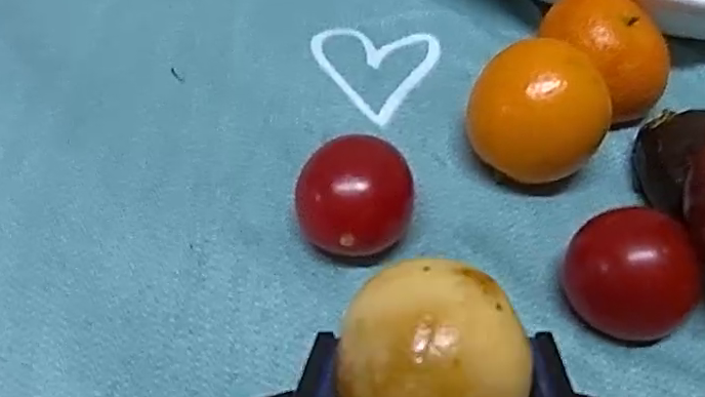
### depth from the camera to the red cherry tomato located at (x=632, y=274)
Around 13.4 centimeters.

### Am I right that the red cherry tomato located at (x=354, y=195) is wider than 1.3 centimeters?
Yep.

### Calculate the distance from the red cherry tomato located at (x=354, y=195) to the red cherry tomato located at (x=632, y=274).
Around 6.5 centimeters.

